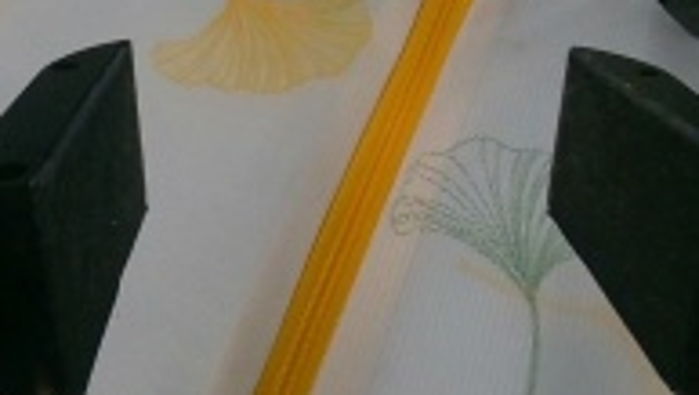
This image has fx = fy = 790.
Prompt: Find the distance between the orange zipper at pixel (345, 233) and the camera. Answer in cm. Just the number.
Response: 16.8

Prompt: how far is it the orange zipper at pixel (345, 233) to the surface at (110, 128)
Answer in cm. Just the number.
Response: 8.2

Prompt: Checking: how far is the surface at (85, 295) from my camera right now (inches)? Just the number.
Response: 3.3

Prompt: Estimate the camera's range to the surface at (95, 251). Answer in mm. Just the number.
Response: 87

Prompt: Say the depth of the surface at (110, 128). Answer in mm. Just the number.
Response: 92

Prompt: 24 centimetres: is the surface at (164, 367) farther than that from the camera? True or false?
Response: False

